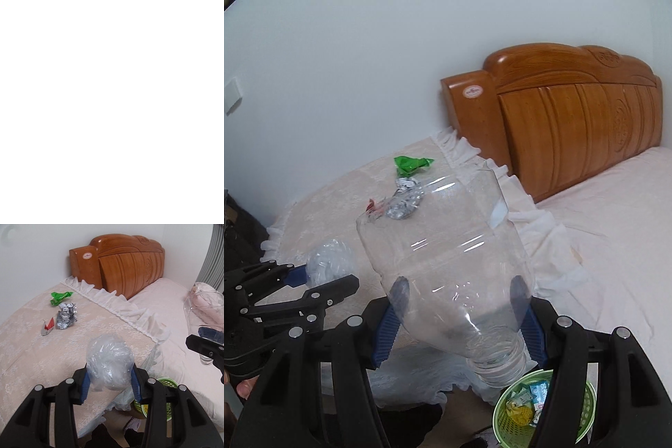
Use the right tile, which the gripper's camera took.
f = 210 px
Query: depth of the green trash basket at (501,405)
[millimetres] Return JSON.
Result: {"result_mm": 357}
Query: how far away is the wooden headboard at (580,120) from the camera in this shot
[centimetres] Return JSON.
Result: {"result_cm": 59.0}
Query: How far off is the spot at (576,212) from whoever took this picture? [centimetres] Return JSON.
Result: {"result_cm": 68.7}
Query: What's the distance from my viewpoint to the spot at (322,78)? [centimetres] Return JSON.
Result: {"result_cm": 41.6}
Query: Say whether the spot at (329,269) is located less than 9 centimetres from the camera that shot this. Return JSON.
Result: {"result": false}
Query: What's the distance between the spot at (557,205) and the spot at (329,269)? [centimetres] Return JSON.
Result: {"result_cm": 77.6}
